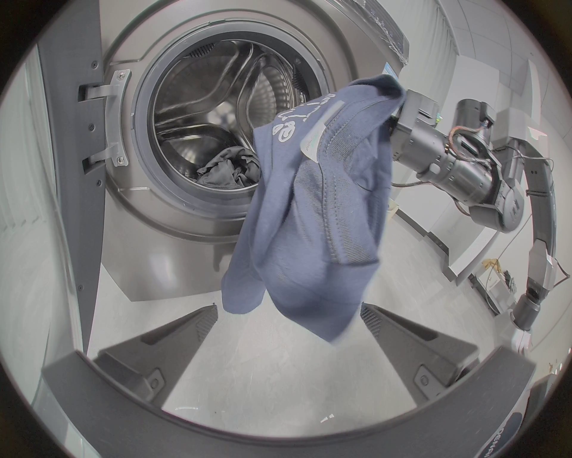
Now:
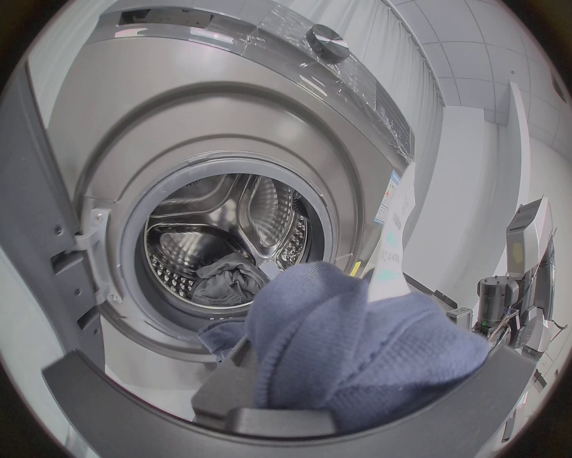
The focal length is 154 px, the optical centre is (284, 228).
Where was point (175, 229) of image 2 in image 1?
[176, 134]
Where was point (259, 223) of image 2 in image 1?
[259, 126]
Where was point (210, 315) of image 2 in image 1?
[215, 194]
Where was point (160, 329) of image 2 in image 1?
[166, 198]
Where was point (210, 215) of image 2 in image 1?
[210, 117]
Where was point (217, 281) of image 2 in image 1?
[219, 168]
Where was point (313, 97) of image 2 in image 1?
out of view
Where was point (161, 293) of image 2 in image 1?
[167, 168]
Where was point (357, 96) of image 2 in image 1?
out of view
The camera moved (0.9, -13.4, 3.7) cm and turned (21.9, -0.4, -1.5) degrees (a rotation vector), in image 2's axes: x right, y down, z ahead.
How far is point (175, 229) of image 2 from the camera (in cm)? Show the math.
Same point in image 1: (176, 134)
Lens distortion: too large to triangulate
Depth ~ 39.8 cm
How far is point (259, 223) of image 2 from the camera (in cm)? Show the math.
Same point in image 1: (259, 126)
Lens distortion: too large to triangulate
Depth ~ 52.5 cm
